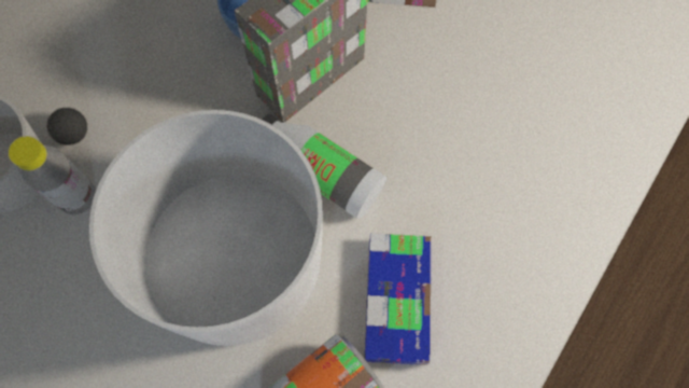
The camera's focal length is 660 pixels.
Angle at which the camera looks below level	70 degrees
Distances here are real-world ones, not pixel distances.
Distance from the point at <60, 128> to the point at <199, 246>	199 mm
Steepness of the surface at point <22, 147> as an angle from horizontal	0 degrees
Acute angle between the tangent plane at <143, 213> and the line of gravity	3 degrees
